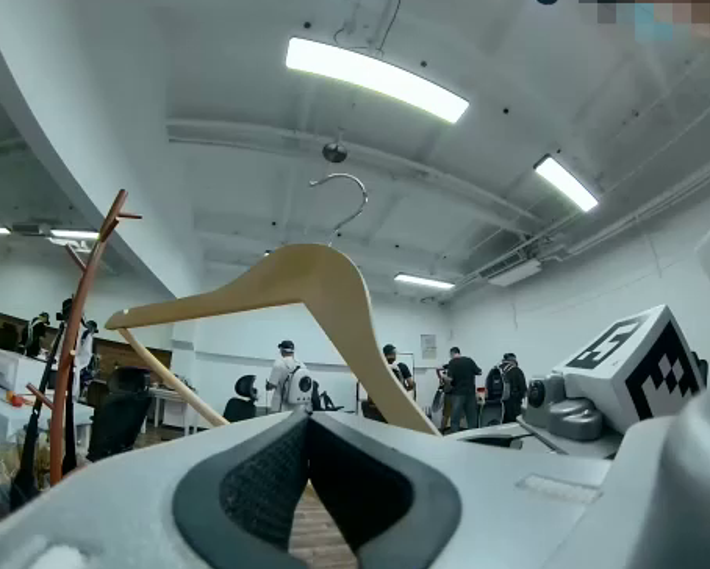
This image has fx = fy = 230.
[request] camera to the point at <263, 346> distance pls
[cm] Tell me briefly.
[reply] The distance from the camera to the point at <263, 346> is 388.6 centimeters.
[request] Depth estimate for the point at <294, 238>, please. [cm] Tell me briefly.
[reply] From the viewpoint of this photo, the point at <294, 238> is 367.5 centimeters away.
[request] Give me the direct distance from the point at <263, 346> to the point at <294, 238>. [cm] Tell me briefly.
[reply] Measured point to point, the point at <263, 346> and the point at <294, 238> are 198.8 centimeters apart.
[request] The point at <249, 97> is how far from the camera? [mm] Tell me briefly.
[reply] In this image, the depth of the point at <249, 97> is roughly 1764 millimeters.
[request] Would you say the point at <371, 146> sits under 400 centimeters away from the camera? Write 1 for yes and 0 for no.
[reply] 1
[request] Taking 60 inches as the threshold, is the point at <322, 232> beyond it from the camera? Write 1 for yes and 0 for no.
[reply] 1
